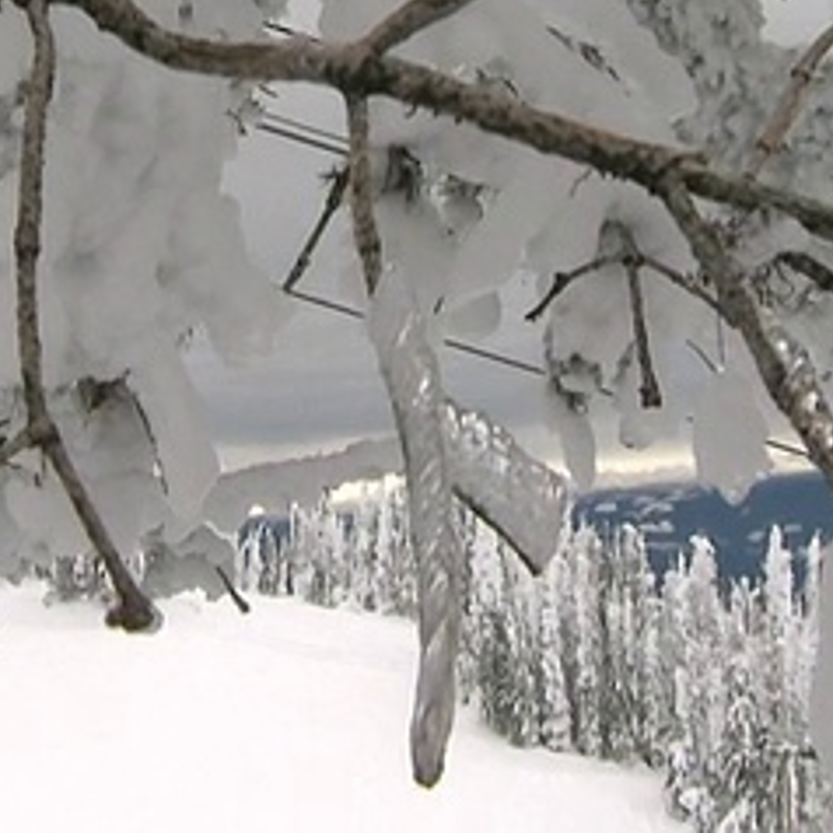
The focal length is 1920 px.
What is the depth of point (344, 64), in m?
0.755
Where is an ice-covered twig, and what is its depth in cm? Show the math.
Pixel: (29, 320)
Edge pixels: (22, 5), (113, 621)
Size in pixels = sqrt((113 - 22)^2 + (621 - 5)^2) = 623 px
Physical size: about 23.1 cm
Distance from the camera = focal length * physical size / size in pixels = 1920 * 23.1 / 623 = 71.2 cm
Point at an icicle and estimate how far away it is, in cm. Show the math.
Pixel: (425, 516)
Edge pixels: (400, 271), (439, 778)
Size in pixels = sqrt((439 - 400)^2 + (778 - 271)^2) = 508 px
Physical size: about 16.5 cm
Distance from the camera = focal length * physical size / size in pixels = 1920 * 16.5 / 508 = 62.4 cm
